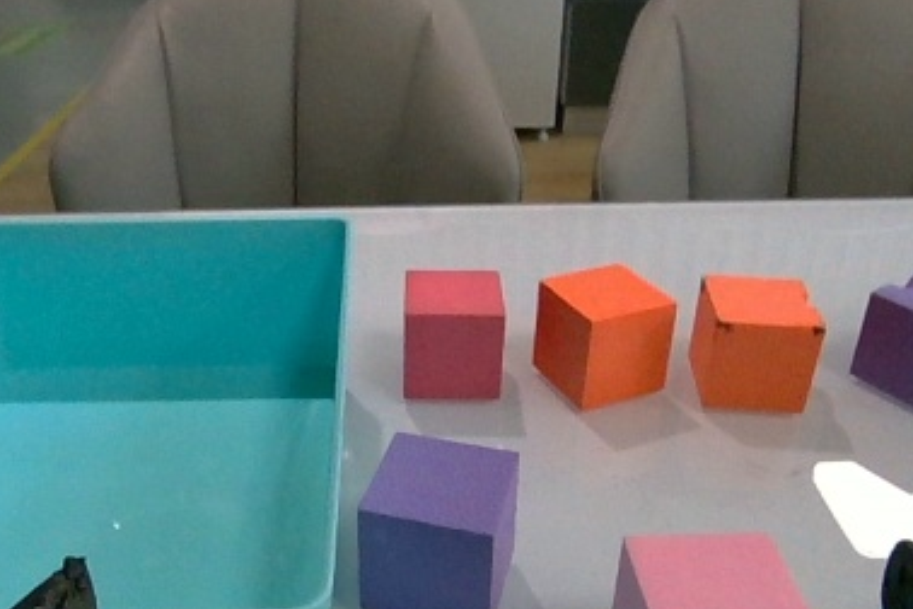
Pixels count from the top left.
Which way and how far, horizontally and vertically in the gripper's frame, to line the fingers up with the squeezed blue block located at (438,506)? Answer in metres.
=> right 0.017 metres; down 0.186 metres
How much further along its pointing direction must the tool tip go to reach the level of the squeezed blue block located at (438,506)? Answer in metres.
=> 0.236 metres
